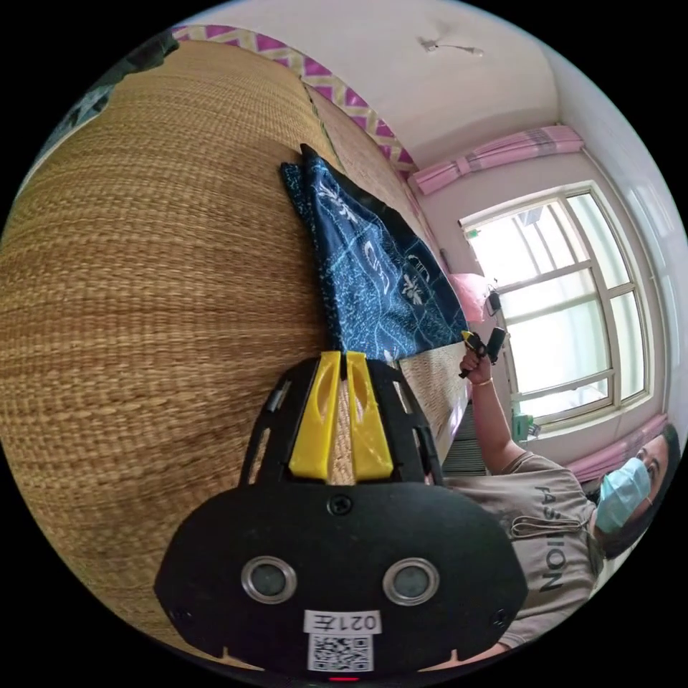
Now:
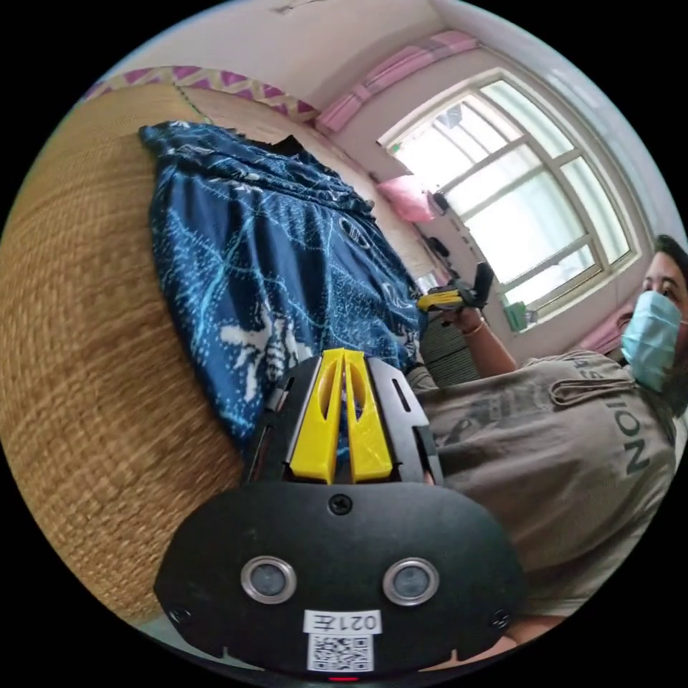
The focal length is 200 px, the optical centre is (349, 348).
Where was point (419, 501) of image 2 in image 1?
on the gripper
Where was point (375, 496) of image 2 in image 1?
on the gripper
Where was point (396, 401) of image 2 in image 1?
moved
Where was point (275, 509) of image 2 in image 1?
on the gripper
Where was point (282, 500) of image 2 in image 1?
on the gripper
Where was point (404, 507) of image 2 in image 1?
on the gripper
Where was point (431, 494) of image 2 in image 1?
on the gripper
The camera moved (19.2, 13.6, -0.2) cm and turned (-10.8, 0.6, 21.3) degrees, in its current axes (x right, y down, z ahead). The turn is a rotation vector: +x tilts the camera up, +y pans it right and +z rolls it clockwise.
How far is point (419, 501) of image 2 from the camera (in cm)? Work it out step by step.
In image 1: it moves with the camera, so can't triangulate
Estimated depth ≈ 4.4 cm
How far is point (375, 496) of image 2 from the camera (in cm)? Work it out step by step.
In image 1: it moves with the camera, so can't triangulate
Estimated depth ≈ 4.7 cm
